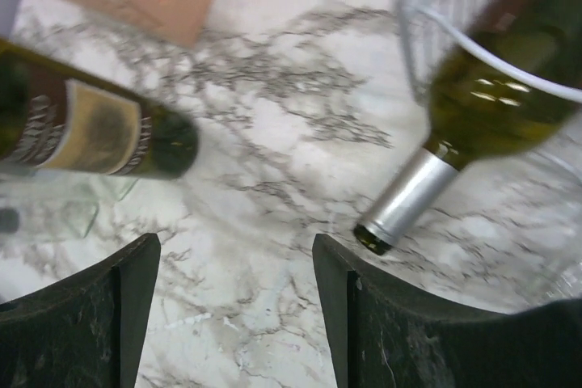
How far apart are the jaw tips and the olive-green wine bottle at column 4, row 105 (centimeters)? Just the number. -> 14.9
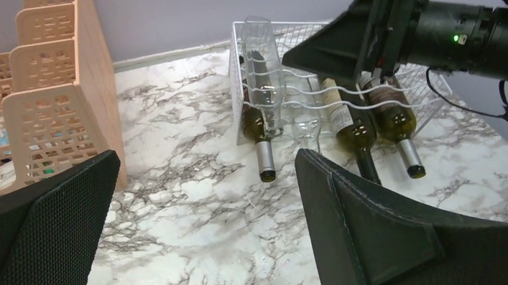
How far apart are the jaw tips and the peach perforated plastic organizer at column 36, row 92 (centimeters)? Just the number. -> 27.7
